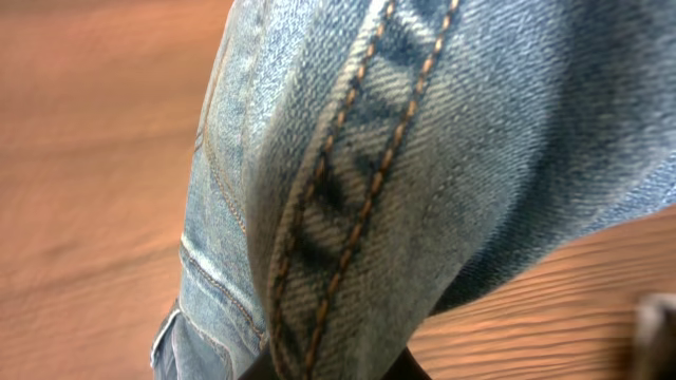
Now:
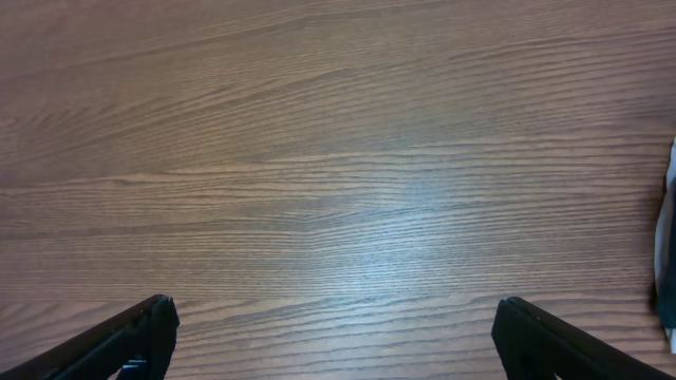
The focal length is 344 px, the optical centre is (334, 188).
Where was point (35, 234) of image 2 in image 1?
out of view
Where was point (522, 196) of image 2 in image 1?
out of view
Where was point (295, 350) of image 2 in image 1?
out of view
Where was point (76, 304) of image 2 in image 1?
out of view
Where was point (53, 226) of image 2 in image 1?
out of view
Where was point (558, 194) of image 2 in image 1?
out of view
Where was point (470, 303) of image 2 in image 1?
out of view
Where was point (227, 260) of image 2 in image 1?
out of view
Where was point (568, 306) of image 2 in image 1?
out of view
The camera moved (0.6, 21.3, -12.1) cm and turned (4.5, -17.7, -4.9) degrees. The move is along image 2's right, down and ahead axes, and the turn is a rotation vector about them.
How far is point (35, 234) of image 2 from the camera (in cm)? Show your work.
Same point in image 1: out of view, so can't triangulate
Depth ≈ 45.8 cm
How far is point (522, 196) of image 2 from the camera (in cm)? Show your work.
Same point in image 1: out of view, so can't triangulate
Depth ≈ 34.4 cm
